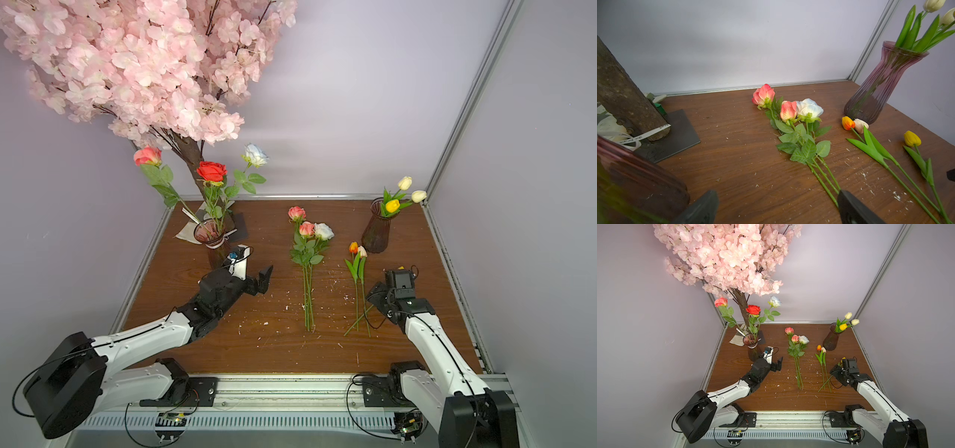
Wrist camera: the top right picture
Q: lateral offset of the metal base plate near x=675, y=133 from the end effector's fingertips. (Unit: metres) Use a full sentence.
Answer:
The lateral move that lines the hand up with the metal base plate near x=675, y=133 is 0.245 metres left.
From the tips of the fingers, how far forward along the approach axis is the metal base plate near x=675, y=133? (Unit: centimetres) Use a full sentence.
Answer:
The gripper's remaining advance to be level with the metal base plate near x=675, y=133 is 19.6 centimetres.
